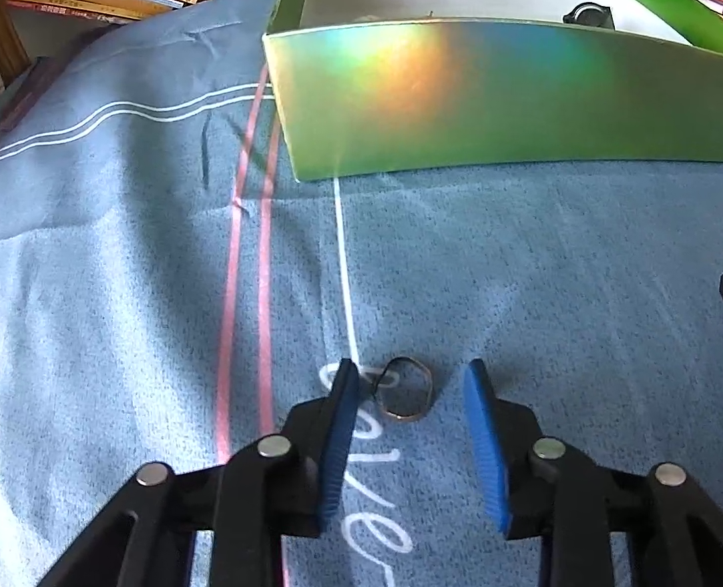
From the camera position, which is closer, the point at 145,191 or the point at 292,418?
the point at 292,418

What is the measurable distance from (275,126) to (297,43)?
8.8 cm

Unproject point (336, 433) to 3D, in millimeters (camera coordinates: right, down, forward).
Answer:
(-6, 33, 92)

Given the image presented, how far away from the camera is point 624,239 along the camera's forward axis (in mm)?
150

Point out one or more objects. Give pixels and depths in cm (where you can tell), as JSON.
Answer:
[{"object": "thin ring", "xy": [407, 387]}, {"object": "striped blue sheet", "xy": [77, 257], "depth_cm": 17.2}]

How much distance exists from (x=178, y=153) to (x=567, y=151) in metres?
0.202

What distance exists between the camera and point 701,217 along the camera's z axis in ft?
0.497

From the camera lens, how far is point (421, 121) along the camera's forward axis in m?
0.151

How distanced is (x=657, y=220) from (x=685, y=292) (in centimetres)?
3.9

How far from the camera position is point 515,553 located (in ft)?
0.323

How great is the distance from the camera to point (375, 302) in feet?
0.481

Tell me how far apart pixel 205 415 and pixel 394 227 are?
10.2cm

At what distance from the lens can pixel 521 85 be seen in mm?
135

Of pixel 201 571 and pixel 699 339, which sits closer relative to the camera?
pixel 201 571

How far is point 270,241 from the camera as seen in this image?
16.4 cm

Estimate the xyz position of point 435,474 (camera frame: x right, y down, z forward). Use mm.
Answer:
(21, 55, 115)

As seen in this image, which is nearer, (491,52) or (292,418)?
(292,418)

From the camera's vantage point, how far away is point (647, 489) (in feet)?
0.188
